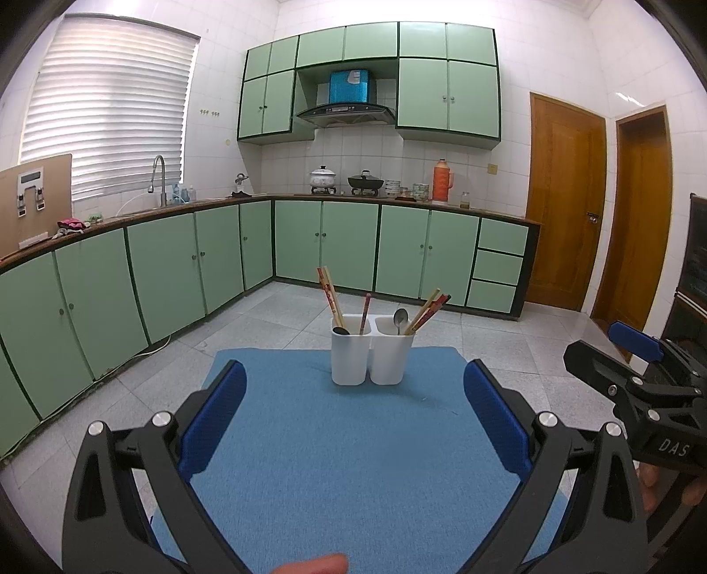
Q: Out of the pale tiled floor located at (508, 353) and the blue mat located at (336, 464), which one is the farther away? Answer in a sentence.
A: Between the pale tiled floor located at (508, 353) and the blue mat located at (336, 464), the more distant from the lens is the pale tiled floor.
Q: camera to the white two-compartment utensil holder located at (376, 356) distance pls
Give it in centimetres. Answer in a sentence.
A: The depth of the white two-compartment utensil holder located at (376, 356) is 49.0 centimetres.
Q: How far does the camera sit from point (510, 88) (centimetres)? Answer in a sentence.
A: From the lens, point (510, 88) is about 164.7 centimetres away.
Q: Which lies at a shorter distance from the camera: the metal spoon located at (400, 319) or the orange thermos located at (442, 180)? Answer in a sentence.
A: Between the metal spoon located at (400, 319) and the orange thermos located at (442, 180), the one more in the foreground is the metal spoon.
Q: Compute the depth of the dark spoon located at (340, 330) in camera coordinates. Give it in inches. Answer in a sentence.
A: The camera sees the dark spoon located at (340, 330) at a depth of 18.2 inches.
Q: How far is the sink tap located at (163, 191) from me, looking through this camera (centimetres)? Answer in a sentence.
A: Seen from the camera, the sink tap located at (163, 191) lies at a depth of 146.1 centimetres.
